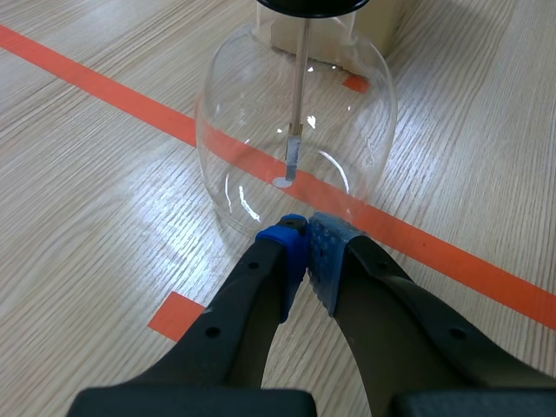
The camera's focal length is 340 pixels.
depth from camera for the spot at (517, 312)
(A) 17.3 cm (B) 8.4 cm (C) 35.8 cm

(A)

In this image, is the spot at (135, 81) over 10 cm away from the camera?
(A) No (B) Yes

(B)

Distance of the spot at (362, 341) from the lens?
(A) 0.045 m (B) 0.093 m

(B)

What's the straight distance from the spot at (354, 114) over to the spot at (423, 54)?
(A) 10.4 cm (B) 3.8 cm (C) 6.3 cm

(A)

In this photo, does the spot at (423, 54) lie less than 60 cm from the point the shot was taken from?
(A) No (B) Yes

(B)

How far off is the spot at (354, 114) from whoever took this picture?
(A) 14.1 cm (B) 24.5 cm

(B)

